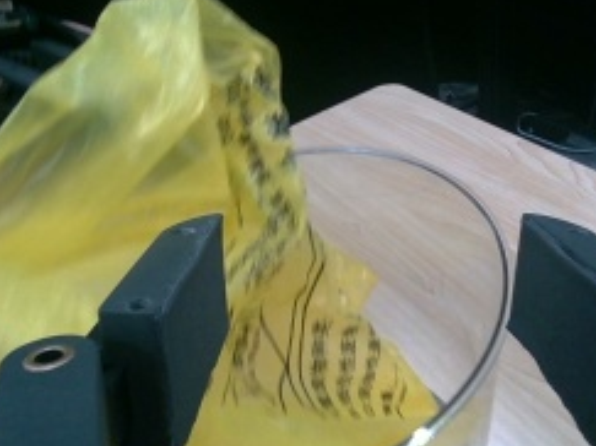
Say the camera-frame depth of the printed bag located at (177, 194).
about 15.2 centimetres
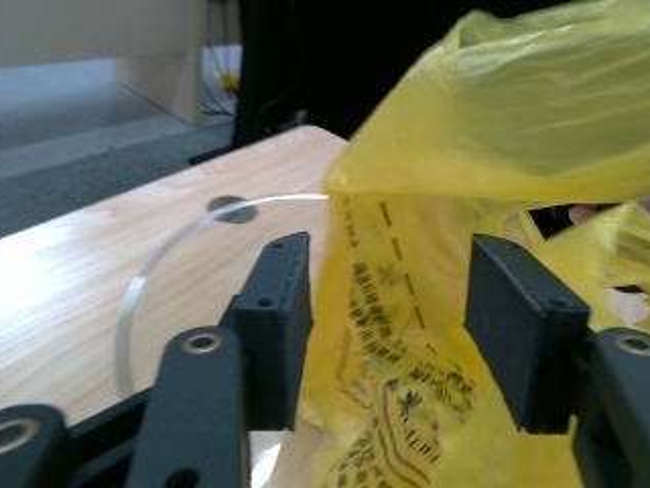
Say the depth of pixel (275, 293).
about 7.9 centimetres
